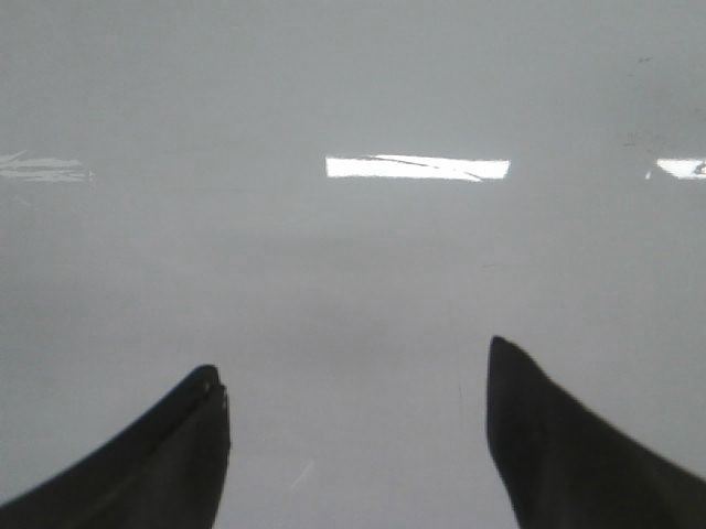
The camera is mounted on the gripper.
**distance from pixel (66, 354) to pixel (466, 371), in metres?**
0.302 metres

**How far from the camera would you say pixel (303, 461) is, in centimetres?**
41.6 centimetres

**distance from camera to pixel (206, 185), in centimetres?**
40.2 centimetres

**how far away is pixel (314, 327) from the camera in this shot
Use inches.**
16.0 inches

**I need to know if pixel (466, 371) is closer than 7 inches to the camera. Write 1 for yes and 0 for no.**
0

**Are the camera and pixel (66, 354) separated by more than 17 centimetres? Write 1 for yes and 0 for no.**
1

